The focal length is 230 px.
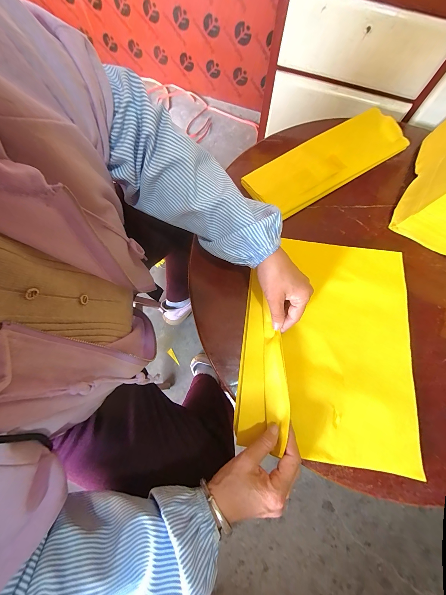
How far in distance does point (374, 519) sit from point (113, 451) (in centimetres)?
89.9

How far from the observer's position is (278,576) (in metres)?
0.699

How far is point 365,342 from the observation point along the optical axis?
38.1 cm

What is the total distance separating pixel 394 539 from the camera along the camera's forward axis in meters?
0.721

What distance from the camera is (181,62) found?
1124 millimetres

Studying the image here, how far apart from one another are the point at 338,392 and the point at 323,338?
85 mm

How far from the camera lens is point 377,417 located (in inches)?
13.65

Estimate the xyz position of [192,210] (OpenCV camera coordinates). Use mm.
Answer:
(-40, -113, 296)

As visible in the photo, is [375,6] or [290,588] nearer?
[375,6]

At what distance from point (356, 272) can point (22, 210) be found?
45.7 cm

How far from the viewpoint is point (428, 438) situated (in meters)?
0.362

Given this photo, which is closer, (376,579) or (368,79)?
(368,79)

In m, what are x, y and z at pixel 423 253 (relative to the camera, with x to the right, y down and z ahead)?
(0.385, -0.083, 0.440)

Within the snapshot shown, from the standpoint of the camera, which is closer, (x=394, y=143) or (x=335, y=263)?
(x=335, y=263)

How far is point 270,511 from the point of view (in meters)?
0.265

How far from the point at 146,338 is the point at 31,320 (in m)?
0.150

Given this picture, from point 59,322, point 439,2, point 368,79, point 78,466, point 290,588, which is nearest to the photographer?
point 59,322

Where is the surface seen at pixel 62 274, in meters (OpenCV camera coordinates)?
(-0.155, -0.023, 0.223)

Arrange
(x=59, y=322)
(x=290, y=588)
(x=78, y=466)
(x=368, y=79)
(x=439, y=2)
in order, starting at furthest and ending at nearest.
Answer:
(x=290, y=588) > (x=368, y=79) > (x=439, y=2) > (x=78, y=466) > (x=59, y=322)

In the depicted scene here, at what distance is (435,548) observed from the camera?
2.336 feet

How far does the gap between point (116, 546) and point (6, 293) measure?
0.902 feet

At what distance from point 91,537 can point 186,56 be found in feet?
5.373

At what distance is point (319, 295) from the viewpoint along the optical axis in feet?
1.329
